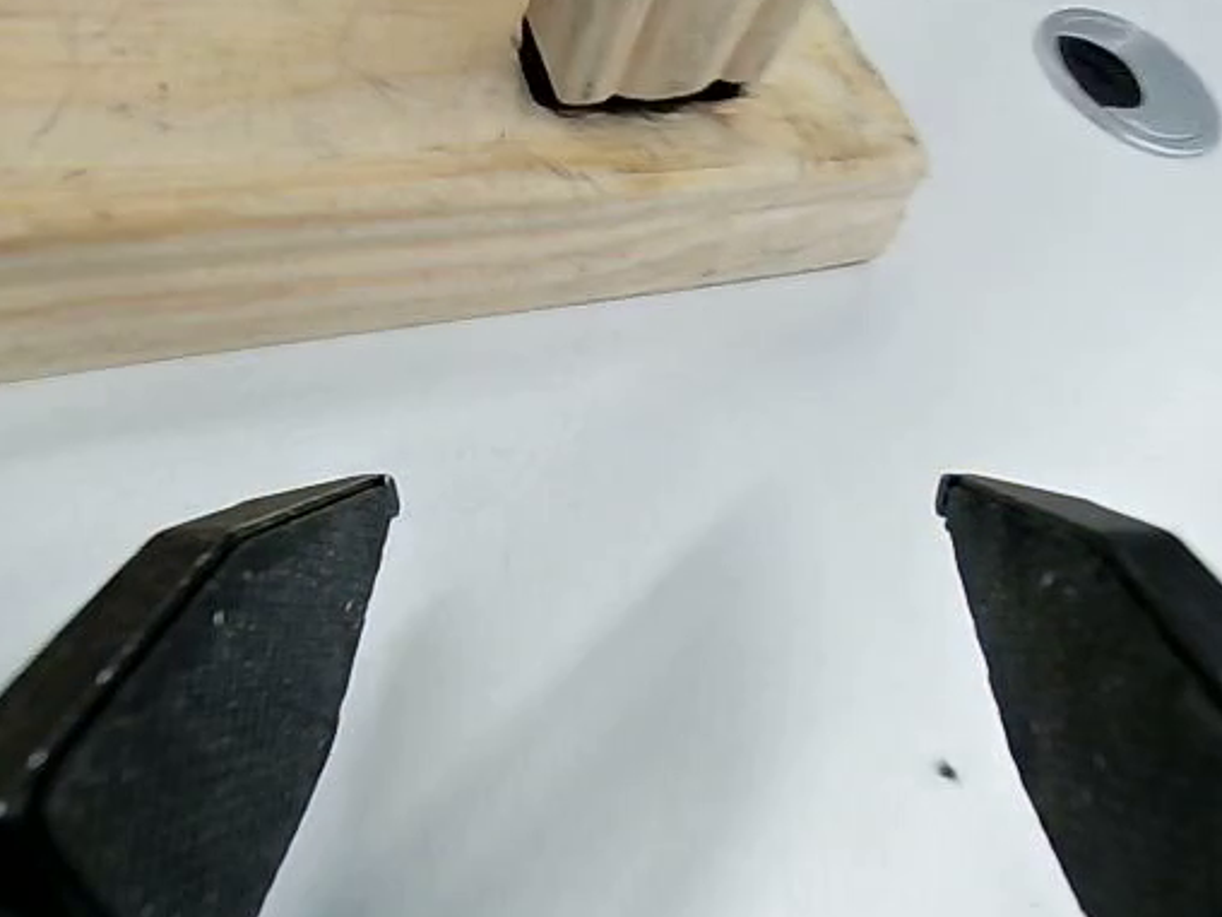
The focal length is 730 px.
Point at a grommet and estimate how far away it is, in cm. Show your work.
Pixel: (1131, 78)
Endpoints: (1050, 17), (1209, 149)
Size in pixels = sqrt((1209 - 1050)^2 + (149 - 17)^2) = 207 px
Physical size ≈ 6.6 cm
Depth = focal length * physical size / size in pixels = 730 * 6.6 / 207 = 23.3 cm
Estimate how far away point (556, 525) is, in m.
0.129
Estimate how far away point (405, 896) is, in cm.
10.1
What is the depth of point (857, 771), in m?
0.121
